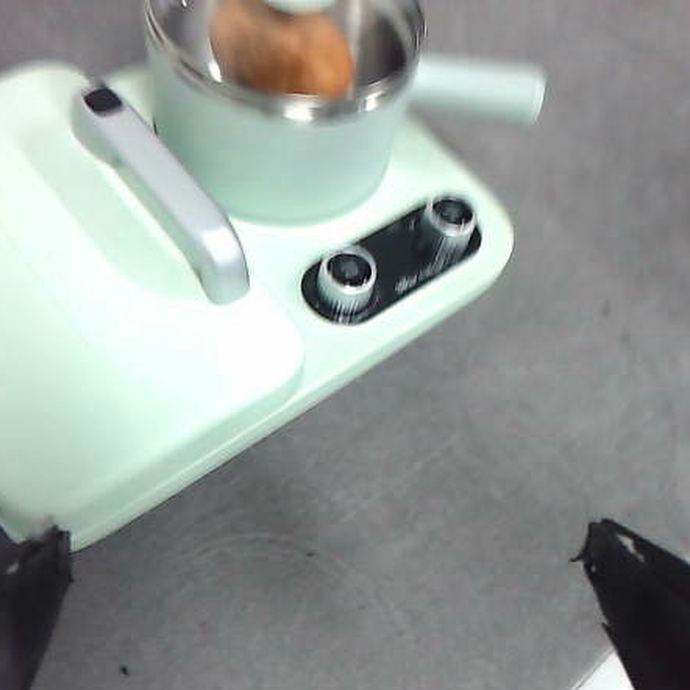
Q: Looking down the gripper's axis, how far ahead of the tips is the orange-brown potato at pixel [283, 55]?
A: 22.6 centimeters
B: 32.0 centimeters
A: B
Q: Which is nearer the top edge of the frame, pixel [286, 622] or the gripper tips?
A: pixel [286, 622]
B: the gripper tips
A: B
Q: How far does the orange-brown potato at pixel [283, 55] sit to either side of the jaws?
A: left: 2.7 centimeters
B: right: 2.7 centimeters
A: A
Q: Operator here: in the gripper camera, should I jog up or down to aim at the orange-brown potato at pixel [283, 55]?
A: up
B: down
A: A
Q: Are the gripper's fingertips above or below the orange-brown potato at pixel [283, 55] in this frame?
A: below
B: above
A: A
